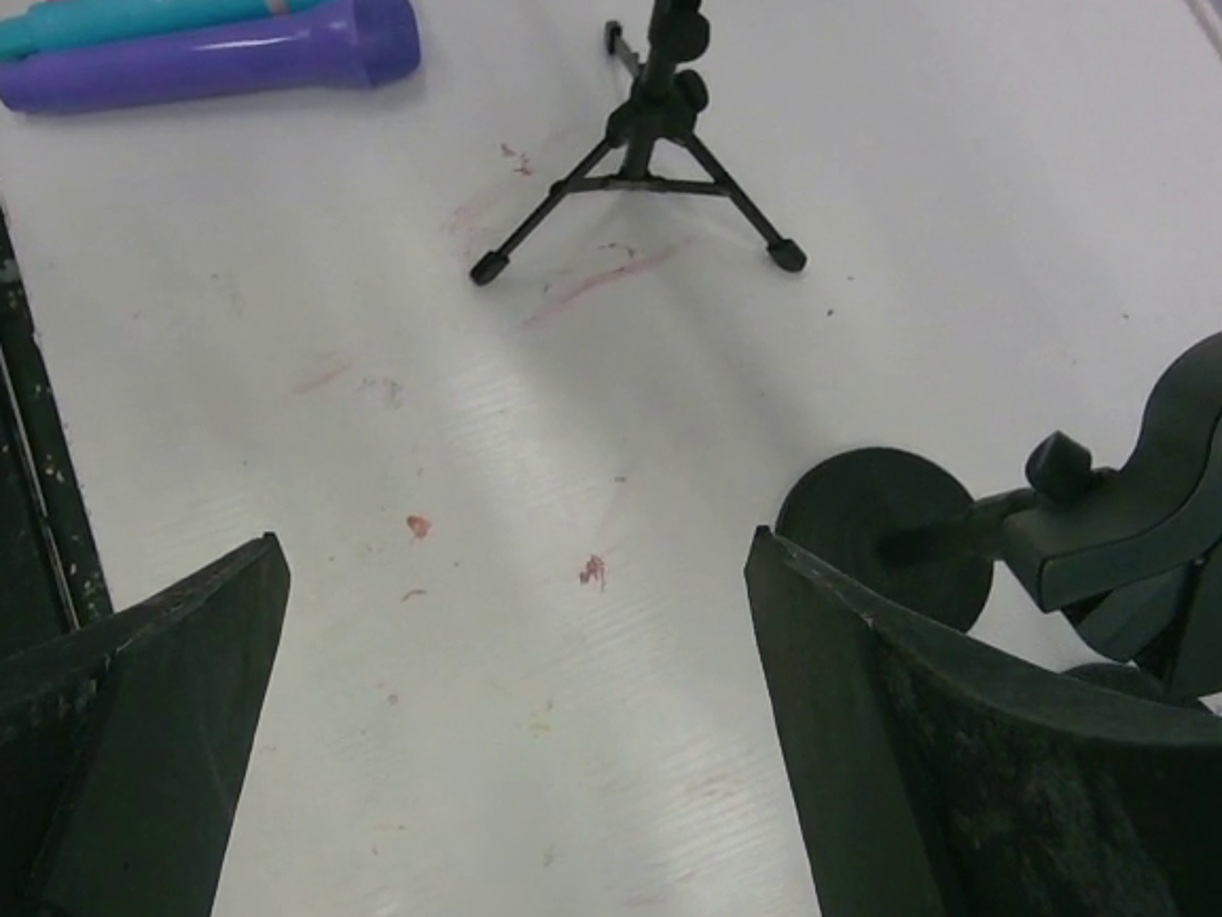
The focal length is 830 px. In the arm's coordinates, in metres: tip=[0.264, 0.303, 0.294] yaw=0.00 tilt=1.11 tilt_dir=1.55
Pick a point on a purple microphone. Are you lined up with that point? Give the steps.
Purple microphone: at (358, 41)
Spot straight below the gripper: (520, 620)
Offset right in the image ≈ -0.086 m
Offset up in the image ≈ 0.302 m
Image right, in the arm's axes = (cos(yaw), sin(yaw)) = (cos(0.00), sin(0.00)) = (1.000, 0.000)
Image up, in the arm's axes = (-sin(yaw), cos(yaw)) = (0.000, 1.000)
Move = offset right · image right + offset up · image up = -0.086 · (1.000, 0.000) + 0.302 · (0.000, 1.000) = (-0.086, 0.302) m
Goal = tip + move = (0.264, 0.303) + (-0.086, 0.302) = (0.178, 0.605) m
Distance to move = √((-0.086)² + 0.302²) = 0.314 m
Lined up (within 0.02 m)? 0.314 ≥ 0.02, so no
